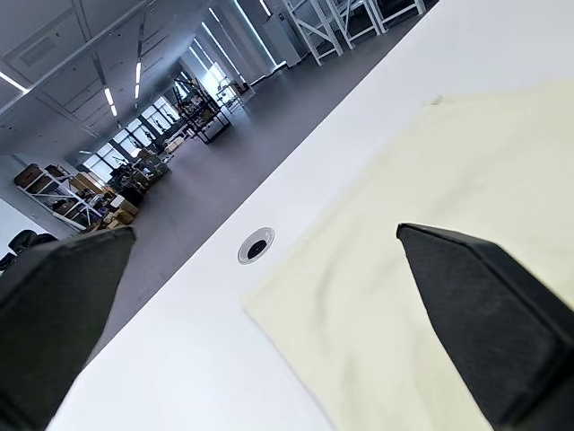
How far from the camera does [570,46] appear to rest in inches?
11.43

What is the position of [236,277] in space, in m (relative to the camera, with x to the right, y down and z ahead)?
(-0.075, 0.069, 0.390)

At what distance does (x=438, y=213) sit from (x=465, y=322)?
197 millimetres

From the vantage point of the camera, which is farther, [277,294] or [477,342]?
[277,294]

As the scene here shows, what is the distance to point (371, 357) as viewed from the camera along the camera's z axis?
0.183 meters

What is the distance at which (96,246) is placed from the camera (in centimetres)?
7.6

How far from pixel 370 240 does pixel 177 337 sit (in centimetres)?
28.6

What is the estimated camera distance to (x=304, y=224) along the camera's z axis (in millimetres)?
378

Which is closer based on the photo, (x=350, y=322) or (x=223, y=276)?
(x=350, y=322)

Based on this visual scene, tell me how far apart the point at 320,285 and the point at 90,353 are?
213 mm

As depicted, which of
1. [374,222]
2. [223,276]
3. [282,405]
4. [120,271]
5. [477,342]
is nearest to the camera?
[477,342]

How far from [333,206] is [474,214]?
175 mm

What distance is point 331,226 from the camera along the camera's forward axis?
332mm

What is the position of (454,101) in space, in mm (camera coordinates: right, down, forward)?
(224, -173, 367)

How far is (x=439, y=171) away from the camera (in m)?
0.280

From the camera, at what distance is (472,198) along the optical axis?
22.7 centimetres

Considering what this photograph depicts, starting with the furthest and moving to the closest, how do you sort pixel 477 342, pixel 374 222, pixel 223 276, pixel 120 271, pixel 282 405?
pixel 223 276 → pixel 374 222 → pixel 282 405 → pixel 120 271 → pixel 477 342

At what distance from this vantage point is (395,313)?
0.641 feet

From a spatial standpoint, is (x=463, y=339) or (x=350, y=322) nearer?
(x=463, y=339)

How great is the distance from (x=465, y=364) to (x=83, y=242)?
0.331 ft

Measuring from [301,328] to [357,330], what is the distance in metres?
0.055

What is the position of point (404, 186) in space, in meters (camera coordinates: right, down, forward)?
(0.128, -0.047, 0.298)

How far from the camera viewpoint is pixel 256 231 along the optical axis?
46.5 cm
